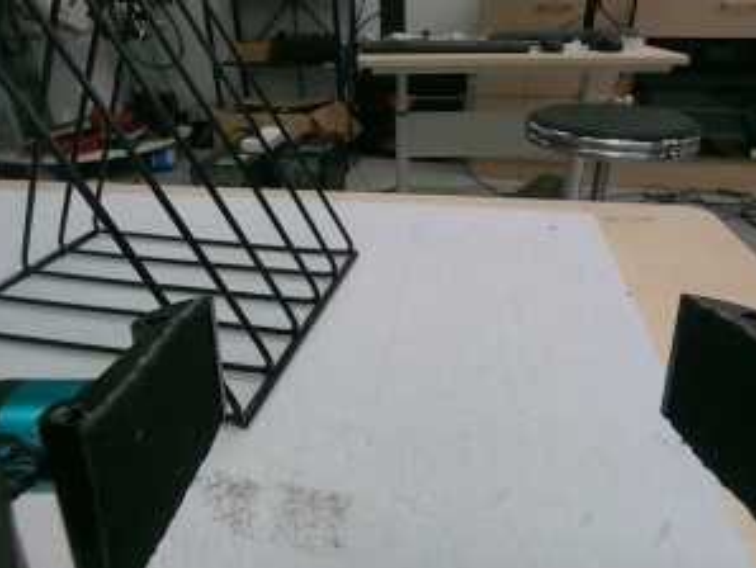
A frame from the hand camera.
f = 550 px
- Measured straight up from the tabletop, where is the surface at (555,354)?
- It's 0.0 cm up.
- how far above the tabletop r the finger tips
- The drop is 8.5 cm.
